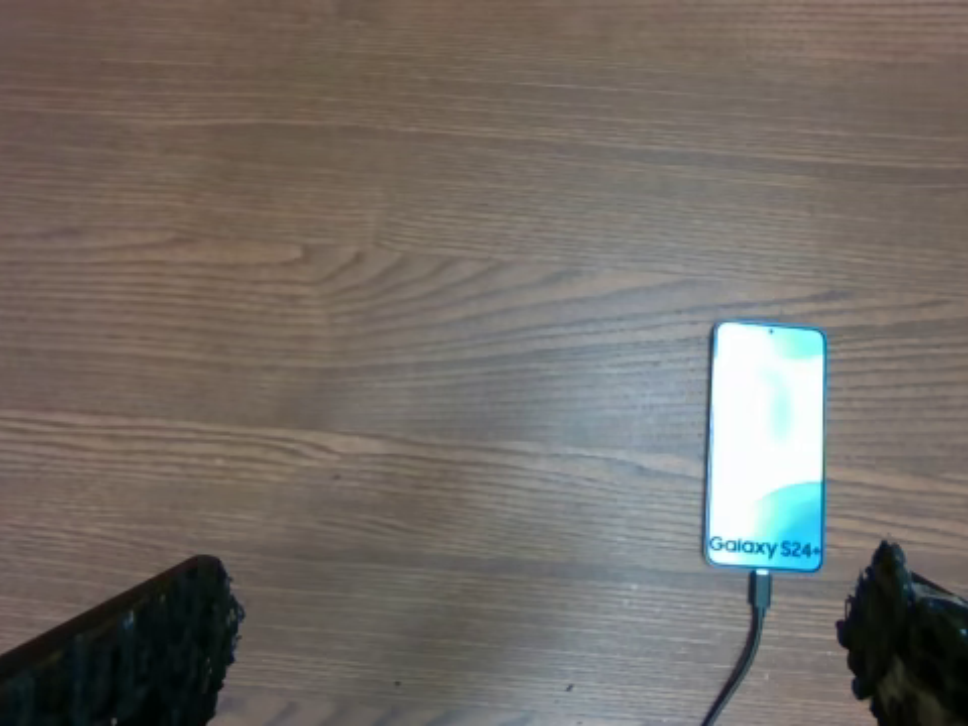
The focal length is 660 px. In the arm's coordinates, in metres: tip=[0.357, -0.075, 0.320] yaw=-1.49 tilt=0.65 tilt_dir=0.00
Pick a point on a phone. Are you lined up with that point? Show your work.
Phone: at (765, 474)
Going straight down, the gripper lands at: (517, 514)
Error right in the image ≈ 0.159 m
Error up in the image ≈ 0.026 m
Image right, in the arm's axes = (cos(yaw), sin(yaw)) = (cos(-1.49), sin(-1.49)) = (0.081, -0.997)
Image up, in the arm's axes = (-sin(yaw), cos(yaw)) = (0.997, 0.081)
Move = error right * image right + error up * image up = 0.159 * (0.081, -0.997) + 0.026 * (0.997, 0.081) = (0.039, -0.156) m
Target = tip + move = (0.357, -0.075) + (0.039, -0.156) = (0.396, -0.231) m
Distance to move = sqrt(0.039^2 + (-0.156)^2) = 0.161 m
Lined up (within 0.02 m)? 0.161 >= 0.02, so no
